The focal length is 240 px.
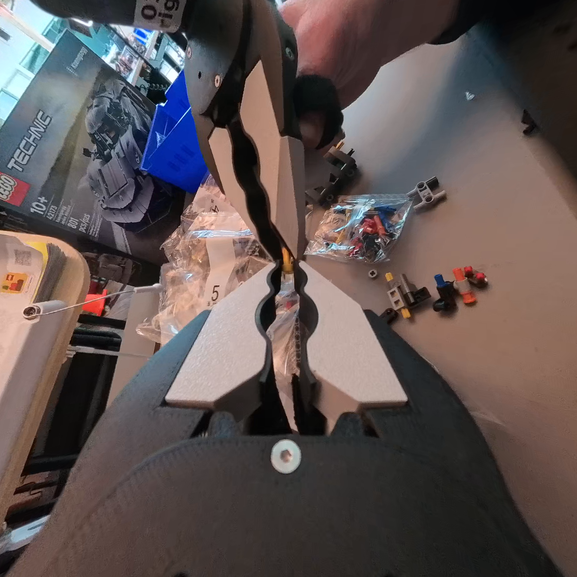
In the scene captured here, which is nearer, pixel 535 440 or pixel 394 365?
pixel 394 365

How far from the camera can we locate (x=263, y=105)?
0.128m

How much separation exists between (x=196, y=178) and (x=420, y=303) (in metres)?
0.476

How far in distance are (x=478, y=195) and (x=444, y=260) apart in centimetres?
5.5

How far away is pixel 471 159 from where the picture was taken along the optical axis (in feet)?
0.634

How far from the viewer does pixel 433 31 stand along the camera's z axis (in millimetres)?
183

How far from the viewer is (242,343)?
0.080m

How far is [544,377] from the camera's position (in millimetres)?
134

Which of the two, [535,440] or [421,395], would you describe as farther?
[535,440]

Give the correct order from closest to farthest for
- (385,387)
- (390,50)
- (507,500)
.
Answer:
(507,500) < (385,387) < (390,50)

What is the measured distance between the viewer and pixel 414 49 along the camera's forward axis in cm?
26.4

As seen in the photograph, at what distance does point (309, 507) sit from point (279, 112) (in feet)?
0.490

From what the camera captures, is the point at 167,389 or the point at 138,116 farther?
the point at 138,116

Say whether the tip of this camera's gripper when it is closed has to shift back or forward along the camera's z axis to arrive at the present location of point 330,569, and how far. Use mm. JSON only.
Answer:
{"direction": "back", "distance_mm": 115}

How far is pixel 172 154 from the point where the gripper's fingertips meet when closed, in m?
0.411

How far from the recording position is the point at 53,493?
160.2cm

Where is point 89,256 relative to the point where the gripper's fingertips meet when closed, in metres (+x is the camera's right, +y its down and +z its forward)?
(-0.327, -0.036, 0.245)

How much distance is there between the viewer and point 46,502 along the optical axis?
1368 millimetres

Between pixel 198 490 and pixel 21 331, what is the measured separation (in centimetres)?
23.1

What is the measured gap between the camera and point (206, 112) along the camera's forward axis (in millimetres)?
160

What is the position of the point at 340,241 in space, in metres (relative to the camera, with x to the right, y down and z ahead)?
(0.052, -0.047, 0.242)

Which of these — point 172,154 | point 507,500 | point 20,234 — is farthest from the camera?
point 172,154

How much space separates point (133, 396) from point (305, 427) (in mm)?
162

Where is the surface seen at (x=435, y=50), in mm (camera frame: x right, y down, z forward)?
(150, -242, 246)

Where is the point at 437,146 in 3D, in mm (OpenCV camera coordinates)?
(131, -125, 214)

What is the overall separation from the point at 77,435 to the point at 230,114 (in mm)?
1318

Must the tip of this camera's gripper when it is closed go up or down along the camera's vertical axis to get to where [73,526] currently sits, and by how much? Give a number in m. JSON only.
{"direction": "down", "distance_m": 0.058}
